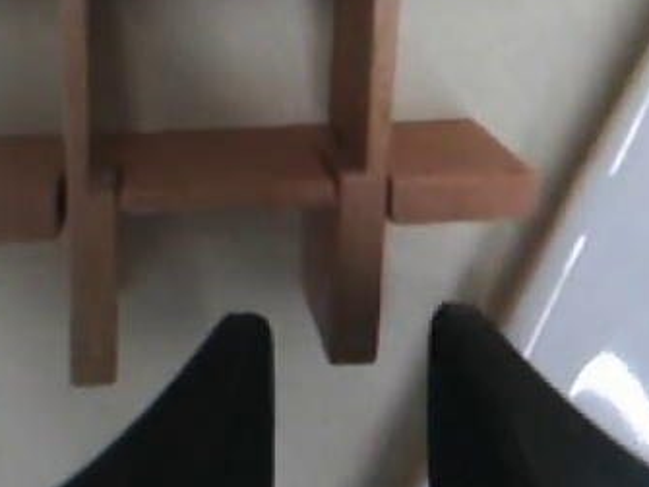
**Tell me the distance between the camera and pixel (x=576, y=315). Give it in cm. Number only.**
15.0

**Judging from the image, how far is pixel (x=576, y=315) from pixel (x=332, y=367) in cm? Number only.**
3.9

**Are the camera and pixel (x=256, y=321) separated by more than 18 centimeters? Return a boolean.**
false

**Estimate how far from the lens pixel (x=332, y=367) is. Give it in cm. Number only.**
14.9

**How far away does pixel (x=113, y=229) sit from the point where this was shot in cm? Number only.**
10.9

**Give me the range from the camera to pixel (x=555, y=330). Give it in cm. Number only.**
15.0

**how about pixel (x=109, y=175), is it farther than 5.2 centimeters from the camera
Return a boolean.**
true

**depth from camera for pixel (x=192, y=297)
Give it in cm. Number only.**
14.1

